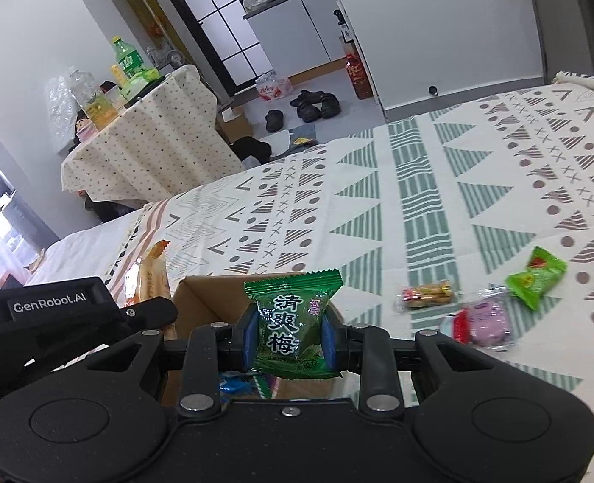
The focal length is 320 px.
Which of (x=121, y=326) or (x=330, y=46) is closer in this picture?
(x=121, y=326)

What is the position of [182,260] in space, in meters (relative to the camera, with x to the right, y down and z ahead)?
(-0.204, 0.035, 0.538)

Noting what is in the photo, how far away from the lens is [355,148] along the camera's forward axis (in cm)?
53.6

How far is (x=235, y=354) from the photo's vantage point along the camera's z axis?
0.091 meters

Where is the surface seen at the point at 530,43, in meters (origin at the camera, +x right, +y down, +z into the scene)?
(1.124, -0.930, 0.963)

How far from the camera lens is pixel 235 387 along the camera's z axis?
0.875ft

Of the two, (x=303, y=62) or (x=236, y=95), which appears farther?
(x=236, y=95)

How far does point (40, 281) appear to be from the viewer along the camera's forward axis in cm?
86.4

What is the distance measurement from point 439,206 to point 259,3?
2.591 metres

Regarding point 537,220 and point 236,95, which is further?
point 236,95

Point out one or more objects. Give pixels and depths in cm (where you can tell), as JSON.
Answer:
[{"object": "bright green packet", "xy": [536, 278], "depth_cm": 22.1}, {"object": "box", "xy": [206, 299], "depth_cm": 32.8}, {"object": "pink-and-red packet", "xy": [481, 325], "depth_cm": 22.5}, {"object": "clear-wrapped brown snack", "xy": [426, 295]}, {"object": "cloth-draped tabletop", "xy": [146, 142], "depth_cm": 79.0}, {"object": "dark green plum candy packet", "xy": [293, 323], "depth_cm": 12.3}]

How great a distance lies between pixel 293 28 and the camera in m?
2.126

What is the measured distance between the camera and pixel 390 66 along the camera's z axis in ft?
4.238

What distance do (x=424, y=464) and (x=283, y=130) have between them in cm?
201.1

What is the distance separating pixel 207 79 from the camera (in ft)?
9.686

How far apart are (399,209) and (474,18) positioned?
1305mm

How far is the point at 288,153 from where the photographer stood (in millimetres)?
1641

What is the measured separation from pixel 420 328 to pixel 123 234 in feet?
2.476
